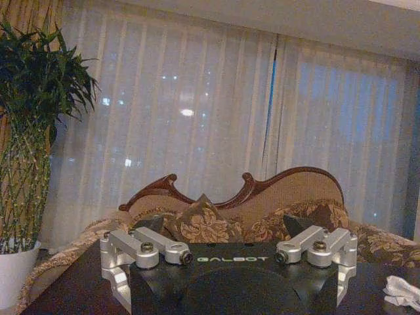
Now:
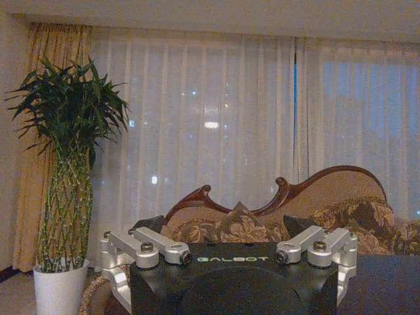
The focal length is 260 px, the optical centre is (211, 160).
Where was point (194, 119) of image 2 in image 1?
[168, 104]
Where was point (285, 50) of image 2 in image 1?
[265, 46]
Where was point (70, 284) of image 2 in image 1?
[18, 267]
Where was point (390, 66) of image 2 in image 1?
[363, 75]
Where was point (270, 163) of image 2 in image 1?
[240, 157]
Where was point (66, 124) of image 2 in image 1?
[24, 95]
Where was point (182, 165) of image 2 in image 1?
[151, 150]
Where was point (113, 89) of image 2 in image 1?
[82, 64]
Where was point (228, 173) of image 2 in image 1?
[197, 163]
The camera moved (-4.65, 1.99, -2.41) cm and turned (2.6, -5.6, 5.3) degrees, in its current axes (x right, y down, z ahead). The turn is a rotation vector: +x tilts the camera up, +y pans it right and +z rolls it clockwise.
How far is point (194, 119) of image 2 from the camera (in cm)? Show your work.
In image 1: (168, 104)
Lens distortion: small
Corrected for the turn = (168, 104) rotated by (-2.6, 5.6, -5.3) degrees = (190, 120)
Disparity in x = 190 − 194 = -4 px, too small to triangulate
Depth by eye ≈ 256.8 cm
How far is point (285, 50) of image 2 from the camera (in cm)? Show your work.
In image 1: (265, 46)
Lens distortion: small
Corrected for the turn = (265, 46) rotated by (-2.6, 5.6, -5.3) degrees = (280, 52)
Disparity in x = 280 − 285 = -5 px, too small to triangulate
Depth by eye ≈ 263.3 cm
